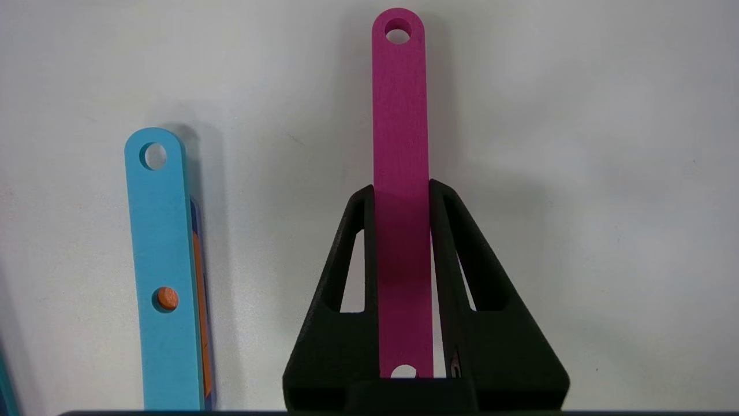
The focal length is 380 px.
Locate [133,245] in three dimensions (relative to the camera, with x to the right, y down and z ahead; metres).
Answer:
(-0.083, 0.011, 0.130)

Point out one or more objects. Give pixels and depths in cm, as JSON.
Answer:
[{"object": "pink strip", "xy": [399, 115], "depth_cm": 12.3}]

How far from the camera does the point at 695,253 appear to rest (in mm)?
138

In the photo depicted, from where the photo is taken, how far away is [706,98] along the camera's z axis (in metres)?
0.137

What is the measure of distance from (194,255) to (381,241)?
0.068 meters

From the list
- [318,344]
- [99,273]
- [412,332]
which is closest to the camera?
[318,344]

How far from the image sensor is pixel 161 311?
0.131 m

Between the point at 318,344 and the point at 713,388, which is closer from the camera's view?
the point at 318,344

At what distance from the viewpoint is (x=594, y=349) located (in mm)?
140

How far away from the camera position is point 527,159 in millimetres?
138

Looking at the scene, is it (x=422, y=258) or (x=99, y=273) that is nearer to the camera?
(x=422, y=258)

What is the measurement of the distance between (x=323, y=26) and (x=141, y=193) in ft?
0.288

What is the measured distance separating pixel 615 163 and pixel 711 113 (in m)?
0.039

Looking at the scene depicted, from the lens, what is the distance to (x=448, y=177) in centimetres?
13.9

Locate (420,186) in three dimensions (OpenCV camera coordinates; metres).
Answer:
(0.015, -0.008, 0.122)

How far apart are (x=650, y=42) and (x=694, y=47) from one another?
0.63 inches

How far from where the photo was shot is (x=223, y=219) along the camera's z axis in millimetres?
141

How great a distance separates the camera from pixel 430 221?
4.69 inches
